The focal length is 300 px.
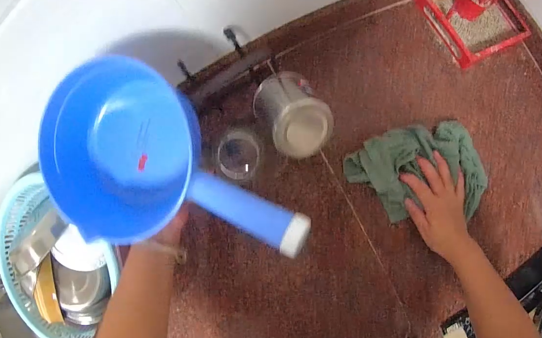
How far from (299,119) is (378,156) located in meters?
0.153

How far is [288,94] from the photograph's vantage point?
36.2 cm

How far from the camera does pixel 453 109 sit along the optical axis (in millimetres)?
444

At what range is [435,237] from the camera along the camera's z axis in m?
0.383

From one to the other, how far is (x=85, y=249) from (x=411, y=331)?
21.70 inches

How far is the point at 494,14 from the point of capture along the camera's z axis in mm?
430

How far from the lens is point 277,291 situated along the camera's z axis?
1.502ft

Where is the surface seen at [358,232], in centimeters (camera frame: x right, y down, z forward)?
(13.7, 9.8, 44.9)

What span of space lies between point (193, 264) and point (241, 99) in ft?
0.943

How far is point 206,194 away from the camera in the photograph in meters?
0.245

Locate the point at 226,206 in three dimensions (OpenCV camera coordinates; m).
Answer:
(-0.036, 0.030, 0.241)

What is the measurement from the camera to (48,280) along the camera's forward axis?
335mm

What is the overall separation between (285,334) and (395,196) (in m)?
0.290

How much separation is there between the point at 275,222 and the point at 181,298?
350 millimetres

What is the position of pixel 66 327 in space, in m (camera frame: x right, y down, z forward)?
(-0.380, 0.277, 0.394)

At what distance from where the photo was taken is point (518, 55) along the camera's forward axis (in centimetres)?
42.7

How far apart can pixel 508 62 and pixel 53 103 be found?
724 millimetres

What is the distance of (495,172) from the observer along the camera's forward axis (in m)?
0.419
